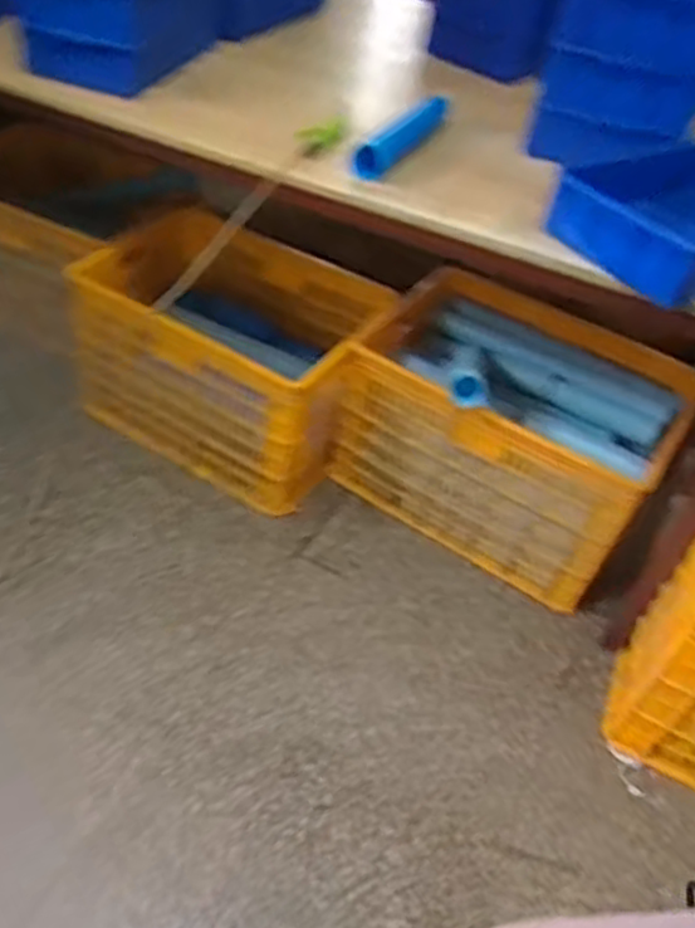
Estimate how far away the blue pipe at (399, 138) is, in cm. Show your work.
Edges: (354, 175), (447, 99)
Physical size ≈ 21.5 cm
Size in pixels = sqrt((447 - 354)^2 + (175 - 99)^2) = 120 px
Focal length ≈ 810 px
Distance = focal length * physical size / size in pixels = 810 * 21.5 / 120 = 145.1 cm
